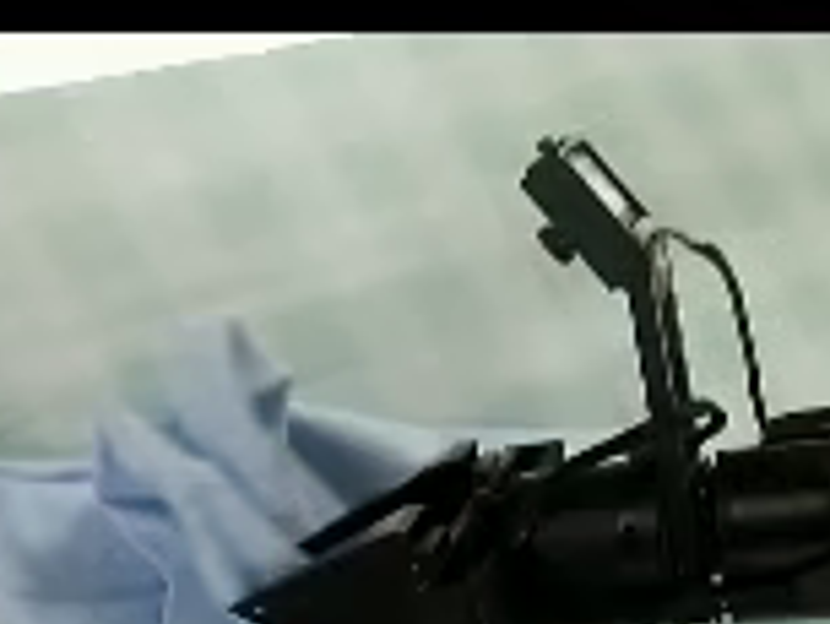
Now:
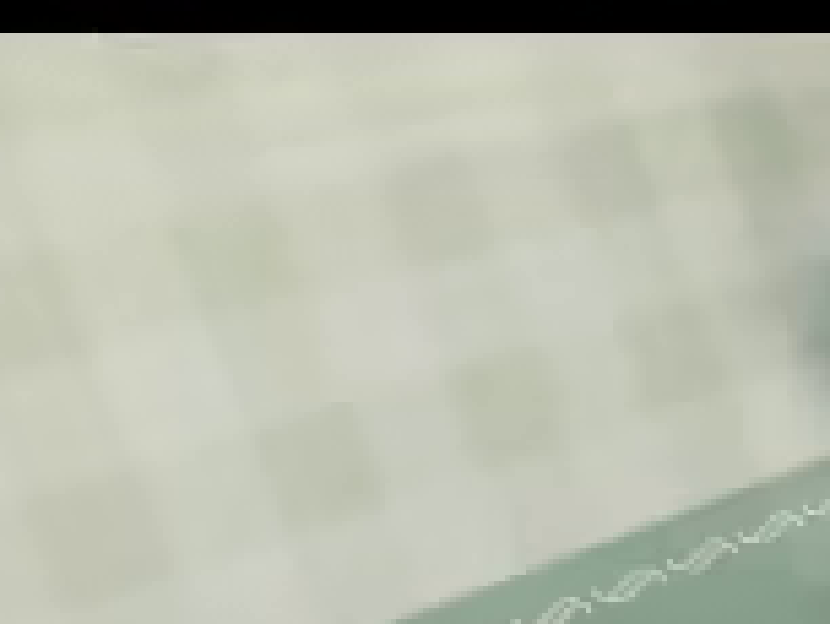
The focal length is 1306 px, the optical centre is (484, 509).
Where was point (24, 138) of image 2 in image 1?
out of view
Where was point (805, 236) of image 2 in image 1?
[493, 368]
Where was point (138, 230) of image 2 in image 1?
out of view
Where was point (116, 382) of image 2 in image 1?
out of view
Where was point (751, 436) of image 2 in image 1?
hidden
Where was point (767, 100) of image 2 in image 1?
[447, 259]
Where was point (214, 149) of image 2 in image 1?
out of view
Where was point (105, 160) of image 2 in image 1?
out of view
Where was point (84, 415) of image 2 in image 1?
out of view
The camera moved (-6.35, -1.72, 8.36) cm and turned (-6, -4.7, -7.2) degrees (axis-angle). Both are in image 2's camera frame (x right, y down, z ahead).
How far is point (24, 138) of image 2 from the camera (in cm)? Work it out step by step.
Match in image 1: out of view, so can't triangulate
Depth: about 41.8 cm
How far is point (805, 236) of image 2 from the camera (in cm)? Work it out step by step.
Match in image 1: (493, 368)
Lens distortion: small
With the camera's turn undone = (493, 368) rotated by (6, 4.7, 7.2) degrees = (628, 236)
Disparity in x = 628 - 805 = -177 px
Pixels from centre = 628 - 484 = 144 px
Depth = (focal length * move right - pixels from centre * move ahead) / disparity = (1306 * (-6.35) - 144 * 8.36) / (-177) = (-8293.1 - 1203.84) / (-177) = -9496.94 / (-177) = 53.7 cm
